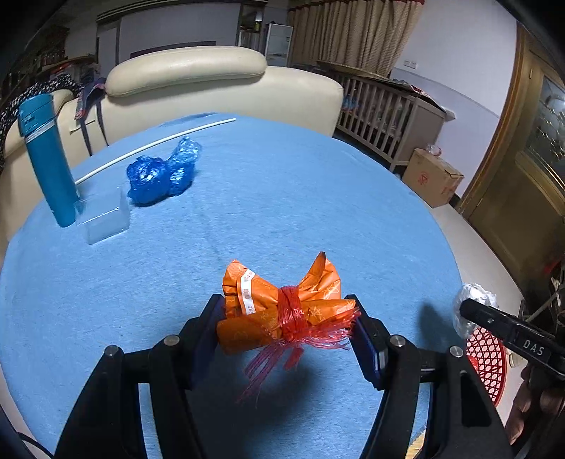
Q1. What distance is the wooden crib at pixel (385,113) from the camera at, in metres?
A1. approximately 1.453 m

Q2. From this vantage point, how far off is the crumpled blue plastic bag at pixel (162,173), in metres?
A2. approximately 0.252 m

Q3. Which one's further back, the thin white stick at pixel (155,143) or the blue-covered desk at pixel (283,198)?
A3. the thin white stick

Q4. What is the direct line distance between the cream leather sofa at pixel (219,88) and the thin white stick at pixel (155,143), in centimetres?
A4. approximately 28.5 cm

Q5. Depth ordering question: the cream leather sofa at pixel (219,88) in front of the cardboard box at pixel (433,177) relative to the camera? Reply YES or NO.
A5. YES

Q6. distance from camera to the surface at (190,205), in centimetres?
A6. approximately 27.8 cm

